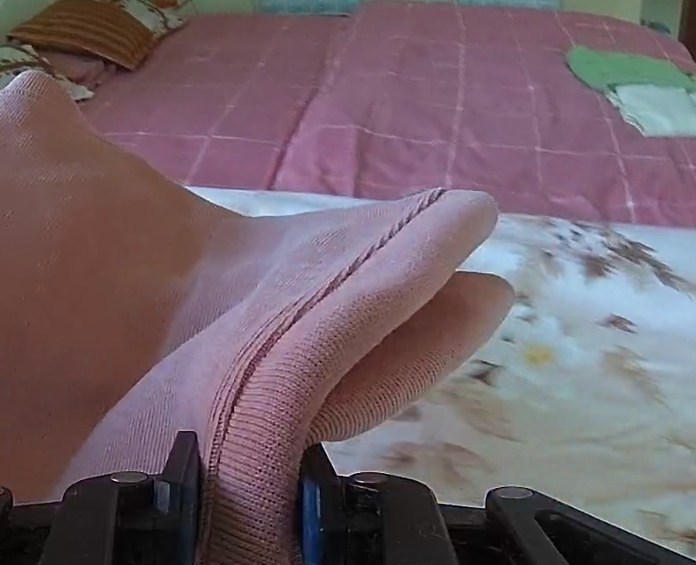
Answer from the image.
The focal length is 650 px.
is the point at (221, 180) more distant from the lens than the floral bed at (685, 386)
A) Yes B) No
A
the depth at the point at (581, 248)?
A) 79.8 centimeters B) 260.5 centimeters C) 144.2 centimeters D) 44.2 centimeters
D
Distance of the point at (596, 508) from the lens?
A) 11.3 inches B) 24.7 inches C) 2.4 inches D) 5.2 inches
A
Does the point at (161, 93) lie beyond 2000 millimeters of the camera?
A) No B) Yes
A
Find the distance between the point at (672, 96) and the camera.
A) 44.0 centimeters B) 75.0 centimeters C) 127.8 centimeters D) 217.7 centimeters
C
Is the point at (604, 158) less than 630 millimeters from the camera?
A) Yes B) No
B
